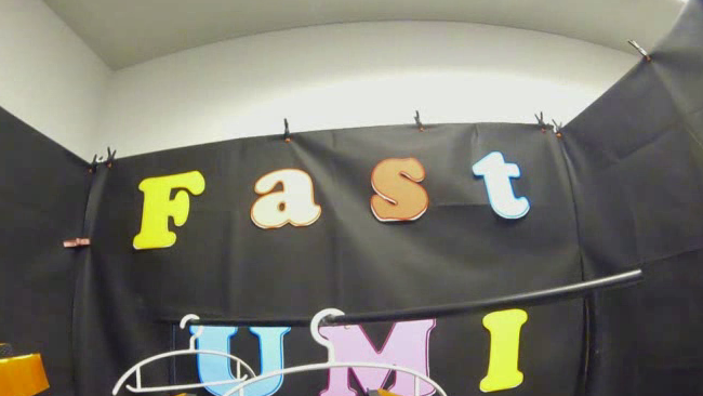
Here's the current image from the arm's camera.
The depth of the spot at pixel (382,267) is 1031 millimeters.
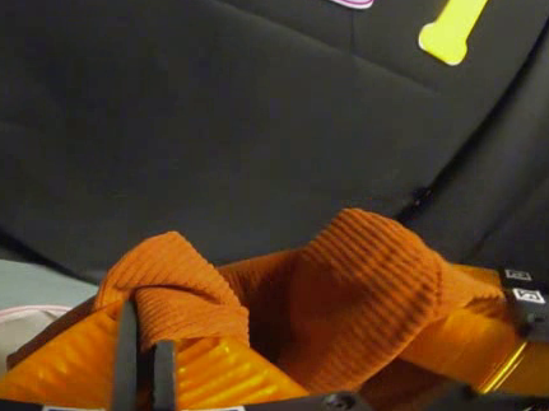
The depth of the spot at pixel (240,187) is 820 millimeters.
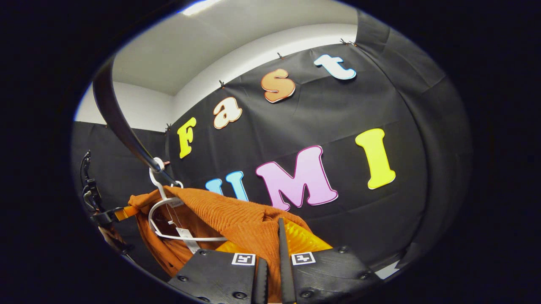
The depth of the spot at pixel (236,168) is 736 millimeters.
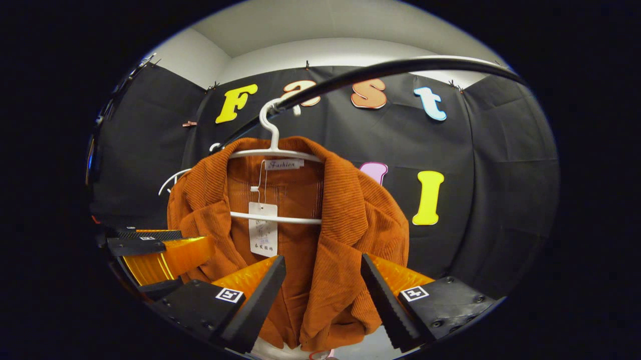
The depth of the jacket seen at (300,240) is 204 millimeters.
